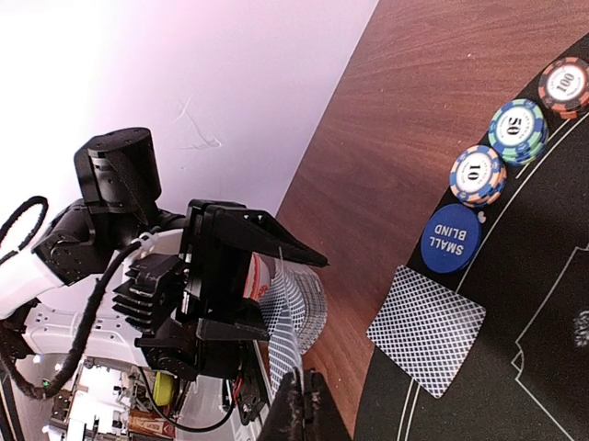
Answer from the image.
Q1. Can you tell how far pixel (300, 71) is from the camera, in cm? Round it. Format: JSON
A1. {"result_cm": 51}

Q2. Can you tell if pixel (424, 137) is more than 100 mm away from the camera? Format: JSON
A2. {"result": true}

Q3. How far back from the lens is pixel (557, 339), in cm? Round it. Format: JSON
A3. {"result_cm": 11}

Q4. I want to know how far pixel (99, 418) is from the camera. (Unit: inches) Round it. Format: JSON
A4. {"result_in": 97}

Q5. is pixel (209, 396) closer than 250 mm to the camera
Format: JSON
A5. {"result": false}

